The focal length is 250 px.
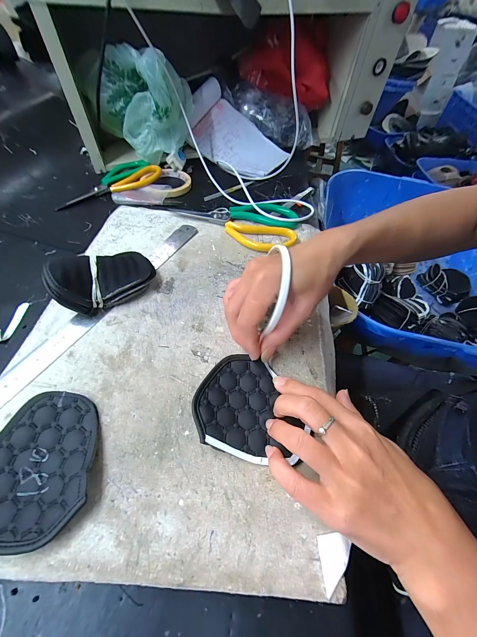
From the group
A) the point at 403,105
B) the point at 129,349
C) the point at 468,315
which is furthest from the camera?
the point at 403,105

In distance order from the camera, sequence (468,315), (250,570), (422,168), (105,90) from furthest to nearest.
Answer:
(422,168) > (468,315) > (105,90) > (250,570)

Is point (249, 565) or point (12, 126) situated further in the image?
point (12, 126)

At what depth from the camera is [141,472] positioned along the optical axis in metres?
0.193

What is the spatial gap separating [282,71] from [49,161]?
524 millimetres

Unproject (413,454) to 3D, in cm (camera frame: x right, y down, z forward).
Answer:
(19.3, 15.0, 28.1)

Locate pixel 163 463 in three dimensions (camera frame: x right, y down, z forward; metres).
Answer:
(-0.058, 0.112, 0.197)

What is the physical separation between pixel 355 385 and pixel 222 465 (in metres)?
0.257

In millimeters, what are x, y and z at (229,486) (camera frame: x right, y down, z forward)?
(-6, 125, 190)

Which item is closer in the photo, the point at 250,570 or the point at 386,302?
the point at 250,570

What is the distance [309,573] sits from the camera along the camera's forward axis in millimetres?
164

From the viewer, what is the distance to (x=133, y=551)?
16.6 centimetres

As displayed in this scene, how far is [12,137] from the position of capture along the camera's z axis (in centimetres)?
48.3

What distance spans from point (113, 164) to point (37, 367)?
460 millimetres

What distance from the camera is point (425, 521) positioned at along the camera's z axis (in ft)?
0.492

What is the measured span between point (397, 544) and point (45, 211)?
58.7cm

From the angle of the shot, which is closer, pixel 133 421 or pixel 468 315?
pixel 133 421

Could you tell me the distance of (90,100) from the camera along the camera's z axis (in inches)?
18.84

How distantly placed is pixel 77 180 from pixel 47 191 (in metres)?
0.057

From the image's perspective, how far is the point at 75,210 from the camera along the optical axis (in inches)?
16.87

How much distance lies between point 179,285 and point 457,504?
1.188 feet

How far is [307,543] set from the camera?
0.173m

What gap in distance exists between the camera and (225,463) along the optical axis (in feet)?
0.653
